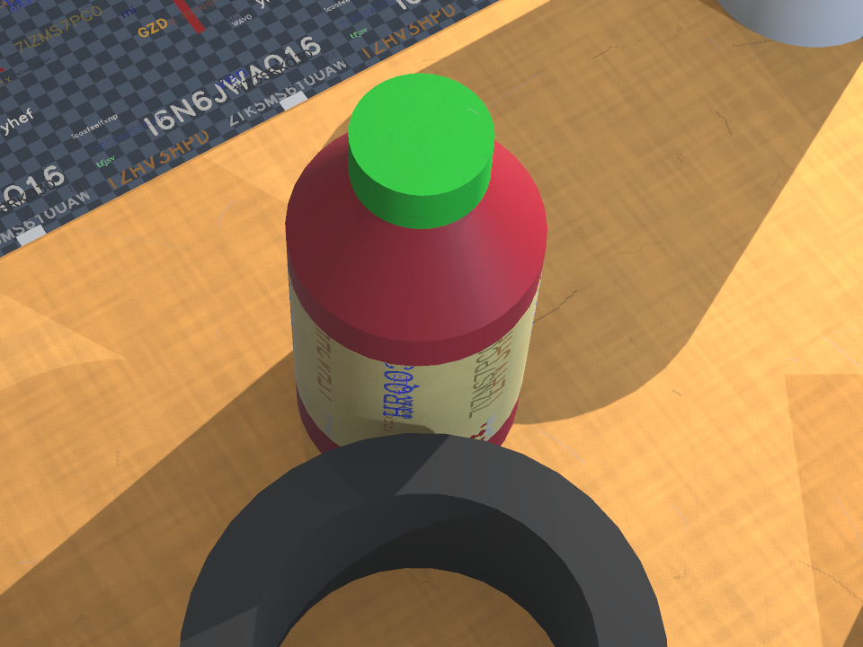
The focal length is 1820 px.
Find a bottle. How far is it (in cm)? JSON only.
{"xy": [413, 270], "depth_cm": 38.2}
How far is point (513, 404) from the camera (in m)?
0.456
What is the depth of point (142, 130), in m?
1.476
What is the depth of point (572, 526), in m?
0.409
